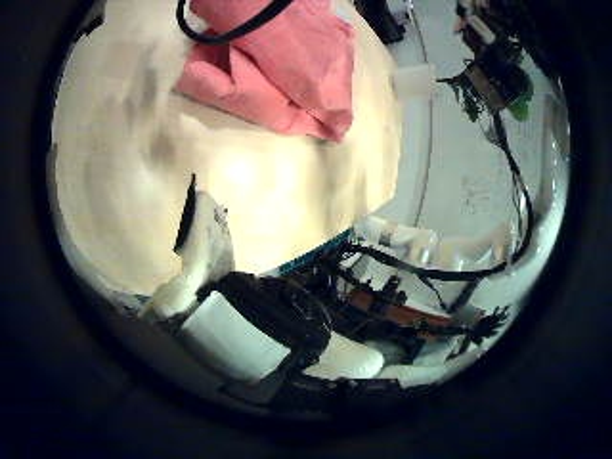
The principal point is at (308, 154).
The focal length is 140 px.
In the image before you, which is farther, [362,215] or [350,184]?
[362,215]

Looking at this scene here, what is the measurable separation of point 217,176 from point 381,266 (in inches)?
67.42

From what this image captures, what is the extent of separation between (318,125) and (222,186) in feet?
0.615

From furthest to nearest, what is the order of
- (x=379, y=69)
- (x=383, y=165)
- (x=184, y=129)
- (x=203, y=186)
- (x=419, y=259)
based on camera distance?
(x=383, y=165), (x=379, y=69), (x=419, y=259), (x=203, y=186), (x=184, y=129)

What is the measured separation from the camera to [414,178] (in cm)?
101.6

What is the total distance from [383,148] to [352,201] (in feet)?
0.875

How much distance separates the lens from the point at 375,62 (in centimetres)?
45.4

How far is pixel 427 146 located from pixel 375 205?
0.808 meters

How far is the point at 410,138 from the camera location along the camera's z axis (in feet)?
3.390

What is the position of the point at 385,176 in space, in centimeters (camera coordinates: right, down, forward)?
(34.3, 9.8, 59.5)

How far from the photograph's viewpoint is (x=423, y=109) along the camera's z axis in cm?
93.8

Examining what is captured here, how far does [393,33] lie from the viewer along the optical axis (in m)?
0.949

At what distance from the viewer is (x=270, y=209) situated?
229 mm

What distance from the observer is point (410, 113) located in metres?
1.019

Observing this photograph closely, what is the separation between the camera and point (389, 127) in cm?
57.3

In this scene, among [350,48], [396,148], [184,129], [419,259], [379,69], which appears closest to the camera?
[184,129]

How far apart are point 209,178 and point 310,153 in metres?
0.179

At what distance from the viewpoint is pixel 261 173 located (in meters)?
0.212

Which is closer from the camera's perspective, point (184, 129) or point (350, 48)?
point (184, 129)

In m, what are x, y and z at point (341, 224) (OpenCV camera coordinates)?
(0.095, 0.201, 0.386)

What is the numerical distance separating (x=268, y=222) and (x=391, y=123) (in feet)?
2.041

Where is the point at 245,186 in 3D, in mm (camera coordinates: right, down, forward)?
(-91, 46, 197)

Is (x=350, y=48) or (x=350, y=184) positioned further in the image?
(x=350, y=184)
